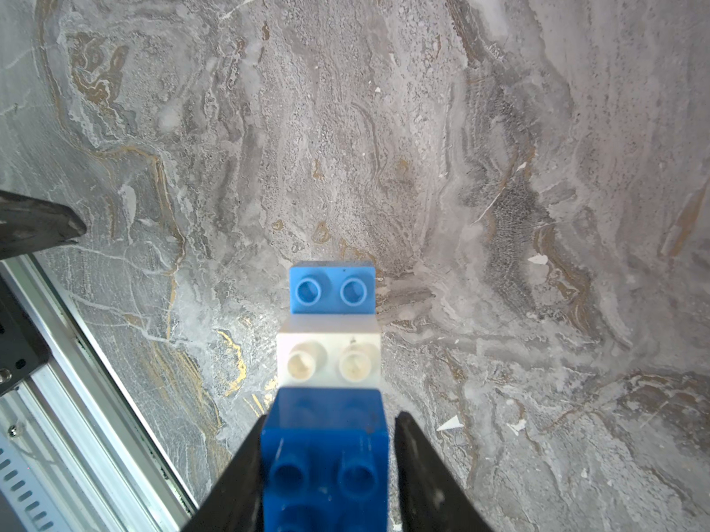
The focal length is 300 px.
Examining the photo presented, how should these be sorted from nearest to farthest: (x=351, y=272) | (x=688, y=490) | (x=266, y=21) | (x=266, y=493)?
(x=266, y=493)
(x=351, y=272)
(x=266, y=21)
(x=688, y=490)

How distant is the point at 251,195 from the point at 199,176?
42mm

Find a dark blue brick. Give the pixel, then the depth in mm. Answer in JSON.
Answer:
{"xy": [325, 460], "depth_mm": 75}

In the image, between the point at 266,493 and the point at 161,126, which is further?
the point at 161,126

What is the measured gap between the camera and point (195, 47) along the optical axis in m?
0.207

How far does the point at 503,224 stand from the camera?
218mm

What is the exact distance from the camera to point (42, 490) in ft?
0.821

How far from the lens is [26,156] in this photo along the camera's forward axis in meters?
0.218

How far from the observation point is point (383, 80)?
8.18 inches

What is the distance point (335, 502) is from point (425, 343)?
0.162m

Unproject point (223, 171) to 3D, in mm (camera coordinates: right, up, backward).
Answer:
(-100, 66, -217)

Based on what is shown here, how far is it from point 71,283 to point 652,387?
451 mm

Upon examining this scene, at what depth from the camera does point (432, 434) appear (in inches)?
9.36

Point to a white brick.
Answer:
(327, 351)

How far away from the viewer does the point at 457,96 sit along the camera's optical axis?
0.683ft

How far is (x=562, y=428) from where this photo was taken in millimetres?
235

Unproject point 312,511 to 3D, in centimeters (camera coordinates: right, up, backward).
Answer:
(-1.1, -5.8, -7.5)

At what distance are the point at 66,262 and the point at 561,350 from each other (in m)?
0.389
